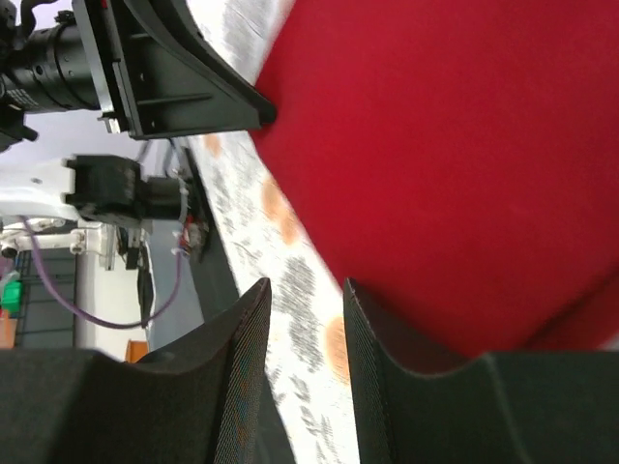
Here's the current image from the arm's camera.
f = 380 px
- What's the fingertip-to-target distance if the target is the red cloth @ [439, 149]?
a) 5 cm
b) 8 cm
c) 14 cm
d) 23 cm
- b
